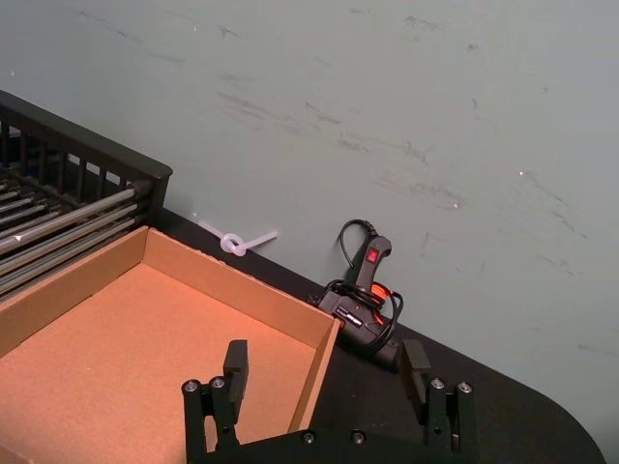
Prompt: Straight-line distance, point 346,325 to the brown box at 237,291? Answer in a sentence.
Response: Point 346,325 and the brown box at 237,291 sit about 106 millimeters from each other.

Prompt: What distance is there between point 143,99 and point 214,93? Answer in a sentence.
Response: Going straight from point 143,99 to point 214,93 covers 94 millimeters.

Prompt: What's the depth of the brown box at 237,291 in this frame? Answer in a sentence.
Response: Measured from the camera, the brown box at 237,291 is 352 millimeters away.

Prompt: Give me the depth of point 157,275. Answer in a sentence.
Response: The camera's distance to point 157,275 comes out to 362 millimeters.

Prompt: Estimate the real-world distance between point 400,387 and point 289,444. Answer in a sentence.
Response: The vector from point 400,387 to point 289,444 has a length of 245 millimeters.

